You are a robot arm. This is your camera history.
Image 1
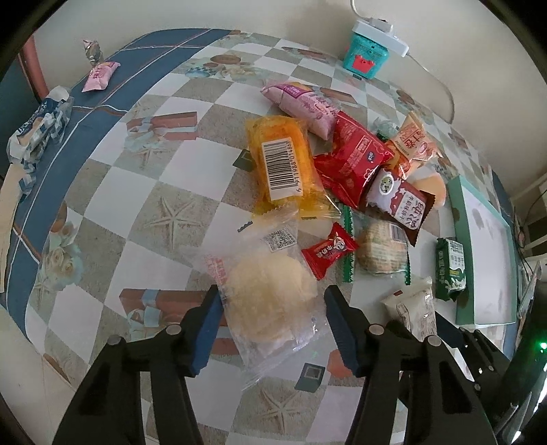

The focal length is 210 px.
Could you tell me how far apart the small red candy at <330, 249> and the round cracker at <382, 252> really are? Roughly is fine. Somewhere around 51 millimeters.
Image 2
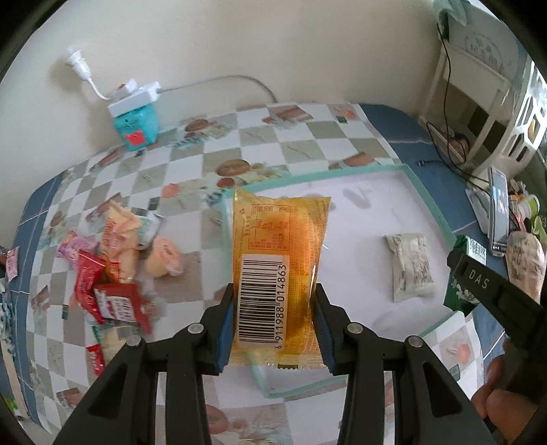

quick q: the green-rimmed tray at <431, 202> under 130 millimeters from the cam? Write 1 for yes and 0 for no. 0
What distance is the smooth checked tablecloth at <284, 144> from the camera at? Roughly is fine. 337 millimeters or so.
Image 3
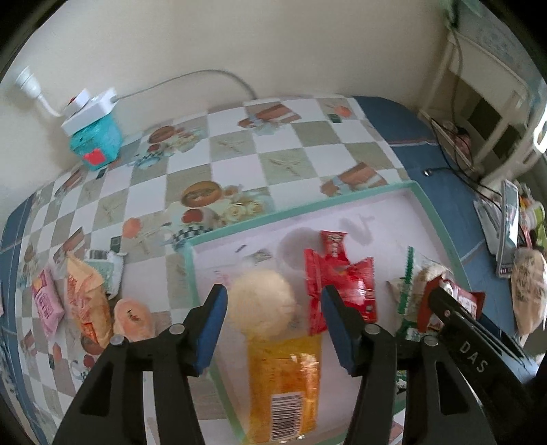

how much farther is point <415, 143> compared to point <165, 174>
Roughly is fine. Estimated 47 millimeters.
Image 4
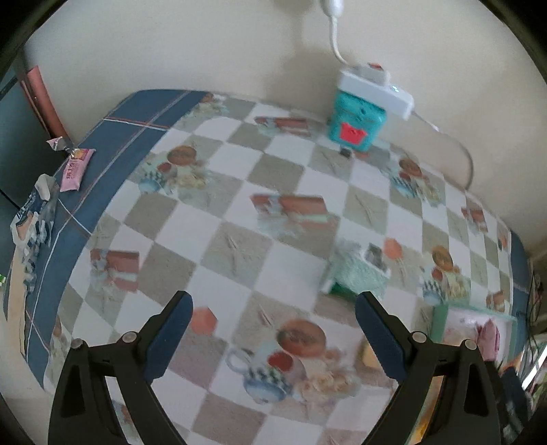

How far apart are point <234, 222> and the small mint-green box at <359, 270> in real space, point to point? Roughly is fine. Around 151 millimeters, point to point.
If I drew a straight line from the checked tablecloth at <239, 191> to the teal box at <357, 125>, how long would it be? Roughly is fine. Somewhere around 202 millimeters.
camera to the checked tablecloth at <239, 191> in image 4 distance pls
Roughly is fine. The checked tablecloth at <239, 191> in image 4 sits about 263 millimeters away.
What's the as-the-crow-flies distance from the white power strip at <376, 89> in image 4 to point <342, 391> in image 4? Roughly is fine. About 378 millimeters apart.
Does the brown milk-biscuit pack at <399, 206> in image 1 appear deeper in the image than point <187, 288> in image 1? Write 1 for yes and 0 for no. 1
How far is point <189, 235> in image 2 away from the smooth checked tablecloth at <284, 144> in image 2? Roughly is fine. Somewhere around 217 millimeters.
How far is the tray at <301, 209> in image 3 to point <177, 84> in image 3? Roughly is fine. roughly 309 millimeters
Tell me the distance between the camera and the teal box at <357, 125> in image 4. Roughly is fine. 265 millimeters.
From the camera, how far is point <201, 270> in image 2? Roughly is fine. It's 232 millimeters away.
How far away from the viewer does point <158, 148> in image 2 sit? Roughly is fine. Its depth is about 351 millimeters.
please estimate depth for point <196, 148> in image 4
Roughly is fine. I'd say 293 millimeters.
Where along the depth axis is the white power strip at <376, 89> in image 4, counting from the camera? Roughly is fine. Depth: 213 millimeters.
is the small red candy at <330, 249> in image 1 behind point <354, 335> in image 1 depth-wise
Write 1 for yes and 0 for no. 1
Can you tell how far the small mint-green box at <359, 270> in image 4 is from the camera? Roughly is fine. Approximately 200 millimeters.
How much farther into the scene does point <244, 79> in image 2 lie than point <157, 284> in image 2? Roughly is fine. That's about 130 millimeters.
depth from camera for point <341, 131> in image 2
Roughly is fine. It's 360 millimeters away.
